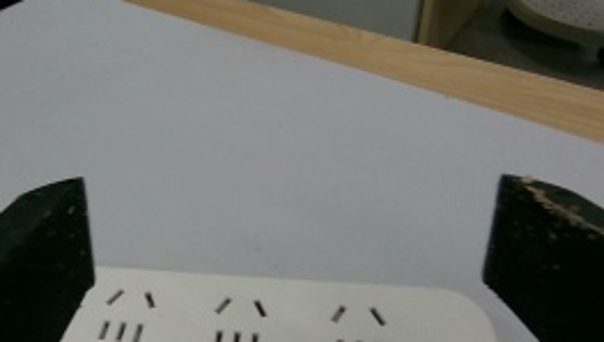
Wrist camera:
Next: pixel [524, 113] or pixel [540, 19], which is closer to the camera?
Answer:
pixel [524, 113]
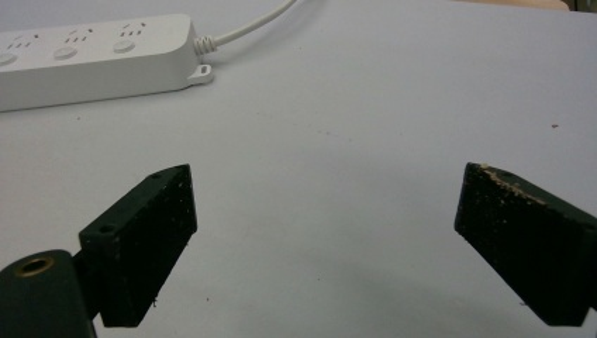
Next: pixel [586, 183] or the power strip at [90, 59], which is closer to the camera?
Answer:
pixel [586, 183]
